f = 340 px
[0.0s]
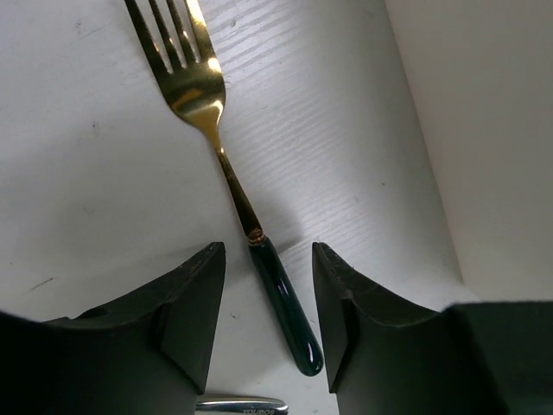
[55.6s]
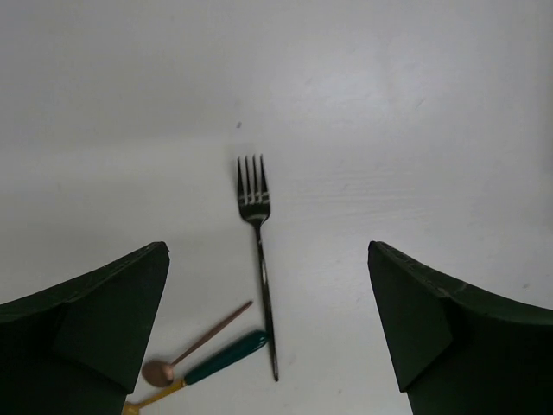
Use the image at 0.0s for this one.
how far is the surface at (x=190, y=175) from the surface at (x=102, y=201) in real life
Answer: 0.035m.
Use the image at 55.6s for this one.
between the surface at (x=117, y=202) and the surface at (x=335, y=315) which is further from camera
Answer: The surface at (x=335, y=315).
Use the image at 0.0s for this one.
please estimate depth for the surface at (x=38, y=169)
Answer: 0.122m.
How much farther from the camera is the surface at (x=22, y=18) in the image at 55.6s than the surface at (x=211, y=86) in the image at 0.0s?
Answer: 0.110m.
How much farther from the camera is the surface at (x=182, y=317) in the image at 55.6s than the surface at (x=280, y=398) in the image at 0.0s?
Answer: 0.114m.
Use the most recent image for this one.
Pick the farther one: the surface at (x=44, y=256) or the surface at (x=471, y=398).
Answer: The surface at (x=44, y=256).
